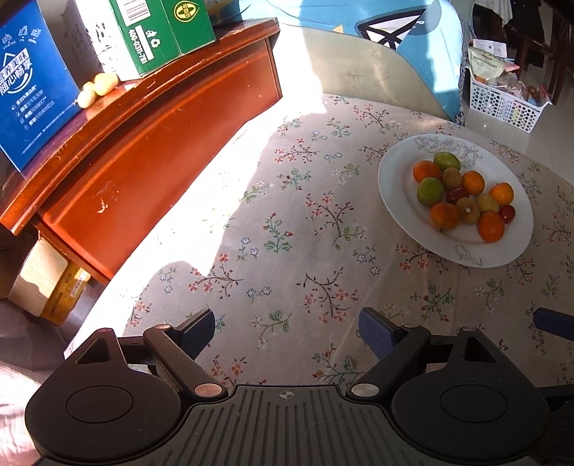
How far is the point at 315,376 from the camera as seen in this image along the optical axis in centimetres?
19.7

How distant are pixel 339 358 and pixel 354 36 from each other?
426 millimetres

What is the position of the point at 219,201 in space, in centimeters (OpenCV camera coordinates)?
(-8.7, -5.8, 32.7)

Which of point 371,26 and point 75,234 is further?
point 371,26

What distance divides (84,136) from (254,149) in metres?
0.24

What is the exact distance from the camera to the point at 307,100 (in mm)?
417

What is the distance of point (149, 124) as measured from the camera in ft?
0.88

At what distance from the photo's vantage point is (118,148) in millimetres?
246

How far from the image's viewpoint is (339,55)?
346 mm

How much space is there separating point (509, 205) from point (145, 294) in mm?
422

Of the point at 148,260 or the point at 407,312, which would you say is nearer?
the point at 407,312

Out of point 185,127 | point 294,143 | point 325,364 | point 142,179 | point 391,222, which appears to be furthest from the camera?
point 294,143

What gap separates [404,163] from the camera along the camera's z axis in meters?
0.29

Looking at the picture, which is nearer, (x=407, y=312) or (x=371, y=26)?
(x=407, y=312)

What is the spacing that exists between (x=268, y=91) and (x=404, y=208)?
1.080 feet

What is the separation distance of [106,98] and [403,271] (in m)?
0.38

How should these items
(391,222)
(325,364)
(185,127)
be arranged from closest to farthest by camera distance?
1. (325,364)
2. (391,222)
3. (185,127)

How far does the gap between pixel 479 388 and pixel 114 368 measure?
0.340 ft

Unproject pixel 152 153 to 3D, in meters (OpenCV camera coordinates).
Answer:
(-0.170, -0.118, 0.291)

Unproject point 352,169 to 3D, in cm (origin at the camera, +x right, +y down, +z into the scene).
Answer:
(7.9, -9.7, 31.3)

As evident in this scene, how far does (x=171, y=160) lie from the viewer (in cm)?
32.1

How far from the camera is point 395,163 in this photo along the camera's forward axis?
0.954ft

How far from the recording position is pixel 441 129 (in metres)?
0.32
